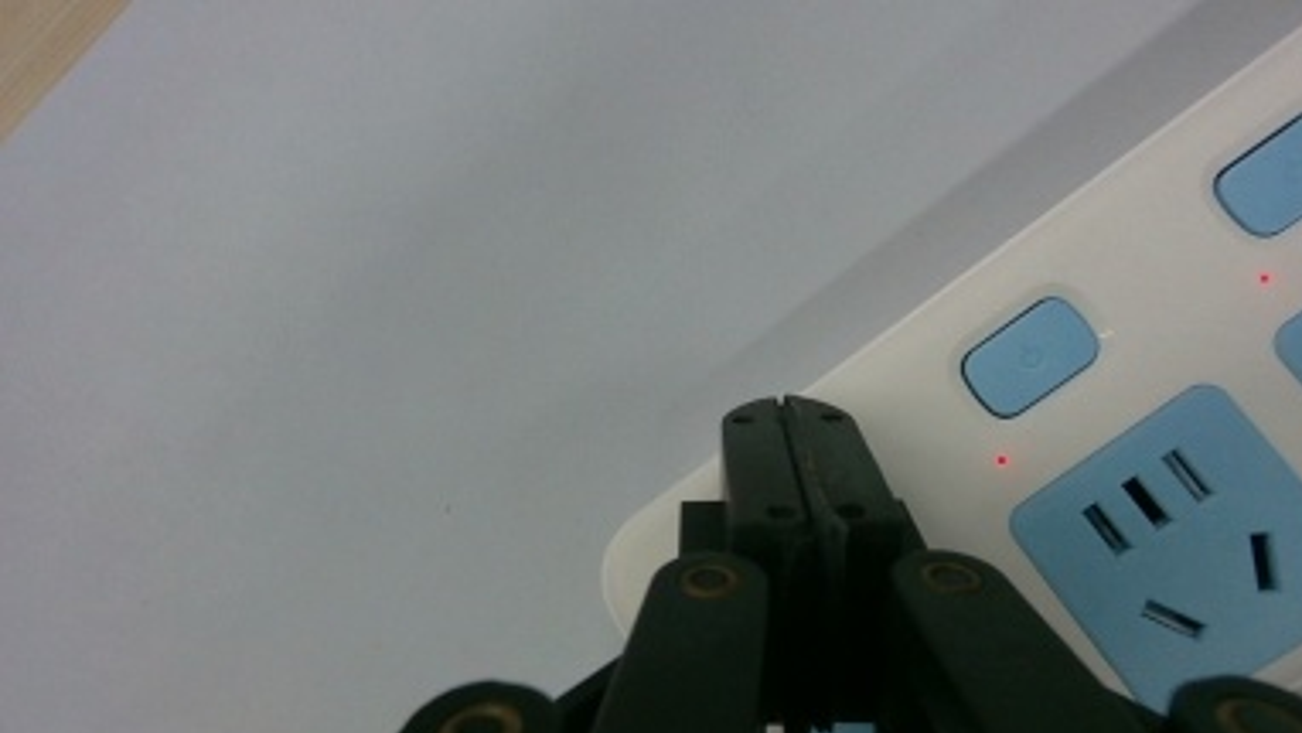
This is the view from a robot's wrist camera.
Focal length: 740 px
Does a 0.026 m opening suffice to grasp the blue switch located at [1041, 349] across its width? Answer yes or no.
yes
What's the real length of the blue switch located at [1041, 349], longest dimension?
Roughly 1.8 cm at its longest.
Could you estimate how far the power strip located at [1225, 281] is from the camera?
The depth is 10.1 cm.
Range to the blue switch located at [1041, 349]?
Maybe 10.5 cm.
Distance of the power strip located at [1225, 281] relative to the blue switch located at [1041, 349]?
Roughly 2.6 cm in a straight line.
